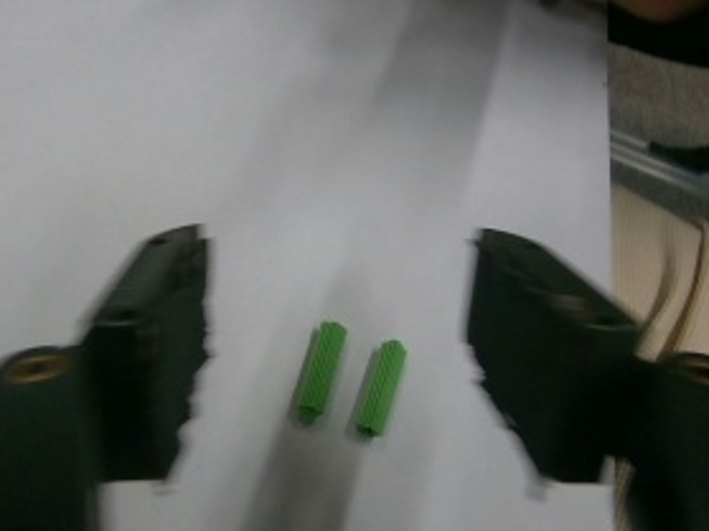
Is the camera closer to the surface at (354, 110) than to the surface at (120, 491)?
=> No
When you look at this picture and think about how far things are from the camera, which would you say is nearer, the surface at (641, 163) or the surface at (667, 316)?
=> Comparing how far the surface at (641, 163) and the surface at (667, 316) are from the camera, the nearer is the surface at (667, 316).
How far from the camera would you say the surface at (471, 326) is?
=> The camera sees the surface at (471, 326) at a depth of 0.103 m.
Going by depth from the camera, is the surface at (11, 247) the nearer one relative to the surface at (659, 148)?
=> Yes
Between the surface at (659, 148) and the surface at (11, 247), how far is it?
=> The distance of the surface at (11, 247) from the surface at (659, 148) is about 1.359 m.
